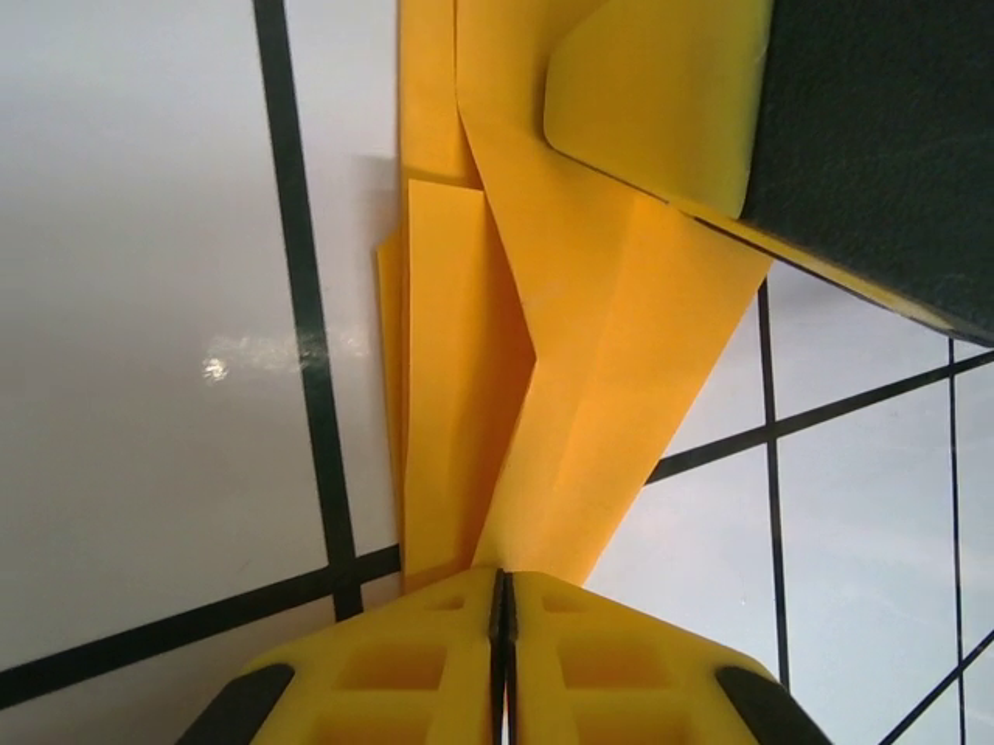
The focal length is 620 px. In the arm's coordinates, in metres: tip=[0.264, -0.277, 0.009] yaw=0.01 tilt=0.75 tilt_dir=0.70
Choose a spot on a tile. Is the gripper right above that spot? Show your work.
Tile: pixel (867, 474)
Going straight down, the gripper lands at: (492, 593)
Gap right in the image: about 0.121 m
Gap up in the image: about 0.007 m
Image right, in the arm's axes = (cos(yaw), sin(yaw)) = (cos(0.01), sin(0.01)) = (1.000, 0.010)
Image up, in the arm's axes = (-sin(yaw), cos(yaw)) = (-0.010, 1.000)
Move = gap right * image right + gap up * image up = 0.121 * (1.000, 0.010) + 0.007 * (-0.010, 1.000) = (0.121, 0.008) m
Target = tip + move = (0.264, -0.277) + (0.121, 0.008) = (0.385, -0.269) m
Distance to move = sqrt(0.121^2 + 0.008^2) = 0.121 m
Lined up (within 0.02 m)? 0.121 >= 0.02, so no
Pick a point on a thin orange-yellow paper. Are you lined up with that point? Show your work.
Thin orange-yellow paper: pixel (637, 295)
Going straight down, the gripper lands at: (492, 593)
Gap right in the image: about 0.030 m
Gap up in the image: about 0.049 m
Image right, in the arm's axes = (cos(yaw), sin(yaw)) = (cos(0.01), sin(0.01)) = (1.000, 0.010)
Image up, in the arm's axes = (-sin(yaw), cos(yaw)) = (-0.010, 1.000)
Move = gap right * image right + gap up * image up = 0.030 * (1.000, 0.010) + 0.049 * (-0.010, 1.000) = (0.030, 0.049) m
Target = tip + move = (0.264, -0.277) + (0.030, 0.049) = (0.294, -0.228) m
Distance to move = sqrt(0.030^2 + 0.049^2) = 0.057 m
Lined up (within 0.02 m)? 0.057 >= 0.02, so no
